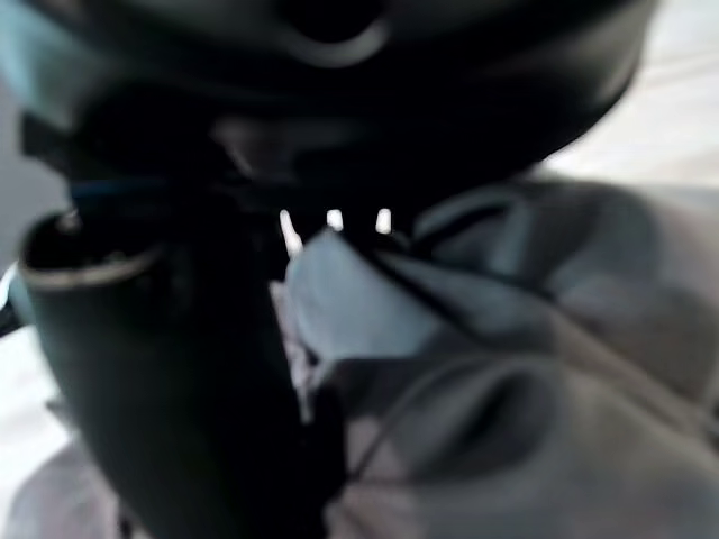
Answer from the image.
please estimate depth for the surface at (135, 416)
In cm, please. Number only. 6.8
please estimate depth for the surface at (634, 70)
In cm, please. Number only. 7.7
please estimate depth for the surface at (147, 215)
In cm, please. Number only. 6.5
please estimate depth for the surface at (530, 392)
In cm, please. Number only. 9.4
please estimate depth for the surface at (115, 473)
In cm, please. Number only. 7.3
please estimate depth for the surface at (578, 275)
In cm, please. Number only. 12.1
